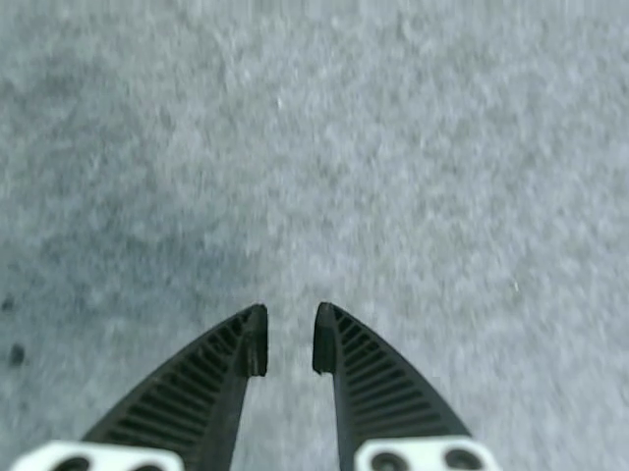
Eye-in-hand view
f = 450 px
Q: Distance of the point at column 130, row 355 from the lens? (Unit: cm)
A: 18.1cm
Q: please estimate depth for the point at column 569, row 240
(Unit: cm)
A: 17.5cm
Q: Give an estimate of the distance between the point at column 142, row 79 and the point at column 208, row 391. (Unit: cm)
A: 14.4cm
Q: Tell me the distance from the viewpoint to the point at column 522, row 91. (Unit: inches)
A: 7.1in
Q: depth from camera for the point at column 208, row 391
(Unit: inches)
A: 3.7in
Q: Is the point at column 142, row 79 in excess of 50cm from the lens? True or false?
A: False
